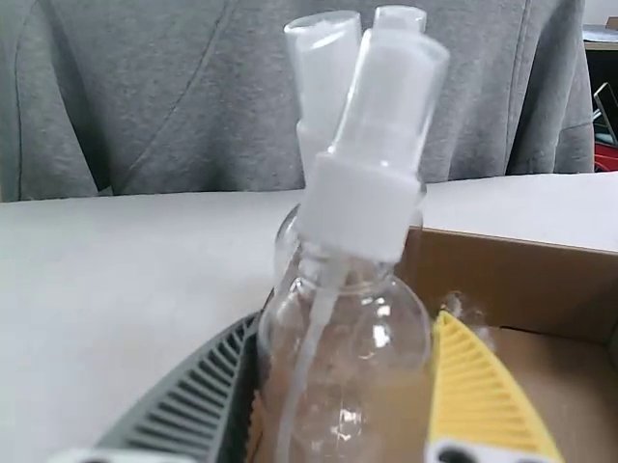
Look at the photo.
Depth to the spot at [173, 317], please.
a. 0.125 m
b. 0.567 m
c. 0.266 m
c.
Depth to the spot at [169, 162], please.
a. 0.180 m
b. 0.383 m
b.
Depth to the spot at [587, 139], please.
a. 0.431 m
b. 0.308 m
a.
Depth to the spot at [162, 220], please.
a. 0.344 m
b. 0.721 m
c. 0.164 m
a.
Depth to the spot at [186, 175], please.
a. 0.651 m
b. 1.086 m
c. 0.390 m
c.
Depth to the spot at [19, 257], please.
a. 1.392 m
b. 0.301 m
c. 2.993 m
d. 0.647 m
b.
